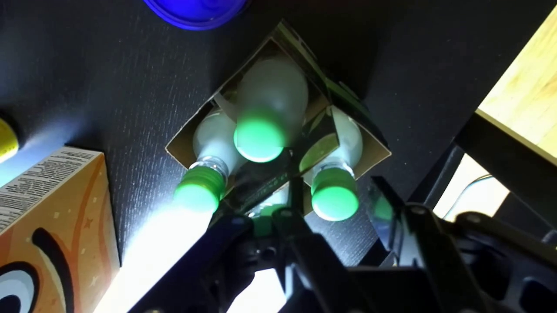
Query: Depth reading at point (231, 272)?
Result: 11.5 cm.
Query: how far away is point (282, 246) from the camera in this shot
Result: Maybe 10.9 cm.
Query: Which is farther out, point (280, 120) or point (260, 296)?
Result: point (260, 296)
Query: Which is more close to camera, point (282, 274) or point (481, 177)?
Result: The closer one is point (282, 274).
Query: How far does the camera sit from point (199, 24)?
Result: Roughly 22.8 cm from the viewpoint.
Query: Roughly how far is point (199, 24) from point (282, 246) in the actual scene?
Result: Estimated: 18.3 cm.
